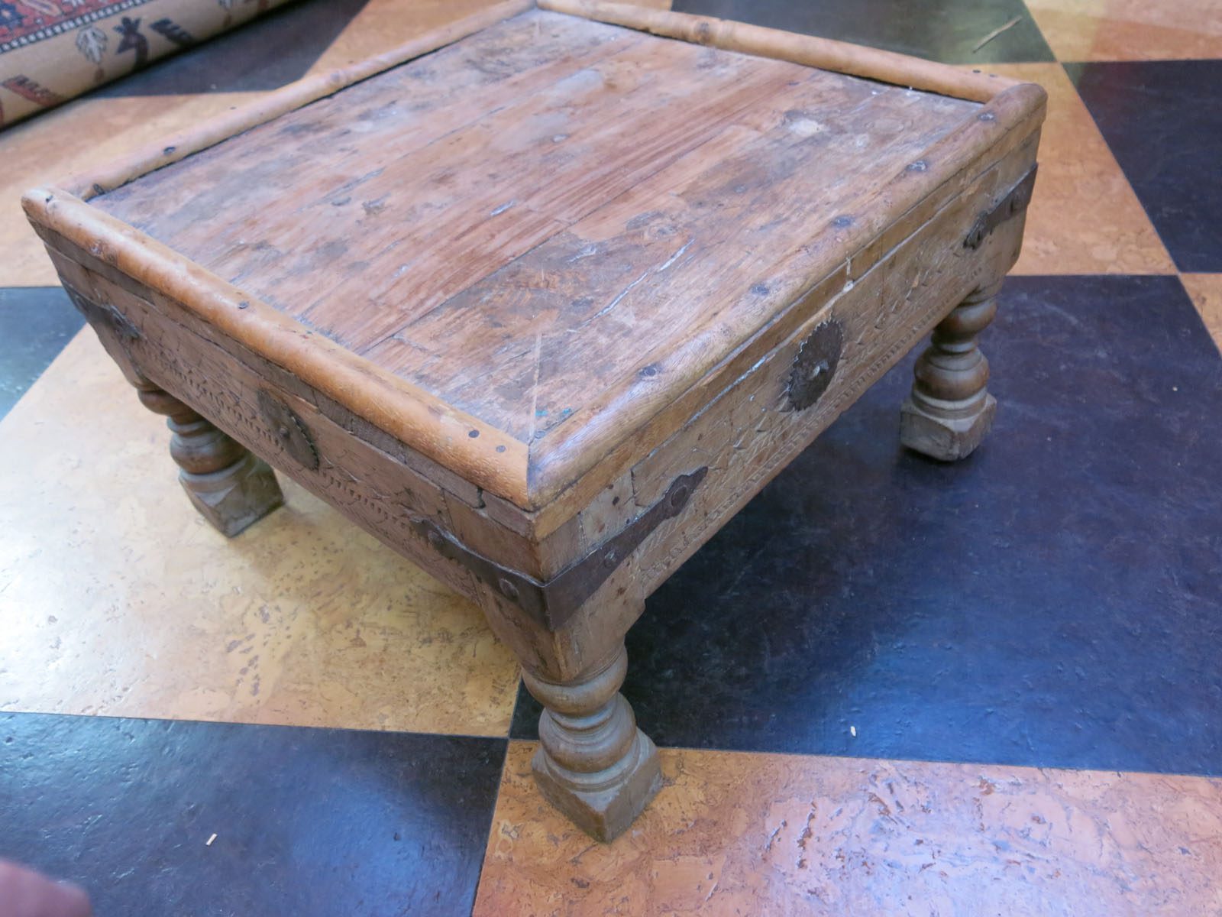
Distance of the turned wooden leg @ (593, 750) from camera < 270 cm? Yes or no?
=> Yes
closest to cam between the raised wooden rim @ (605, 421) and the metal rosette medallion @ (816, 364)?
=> raised wooden rim
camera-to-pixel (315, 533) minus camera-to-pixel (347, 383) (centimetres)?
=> 50.3
